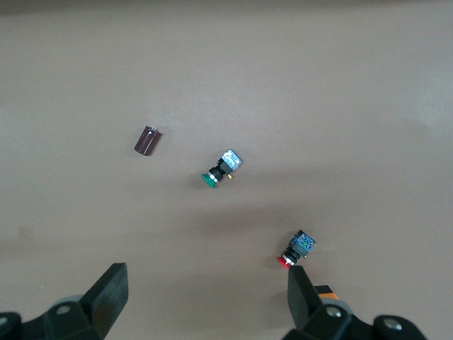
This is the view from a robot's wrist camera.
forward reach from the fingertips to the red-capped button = 357 mm
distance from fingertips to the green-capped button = 362 mm
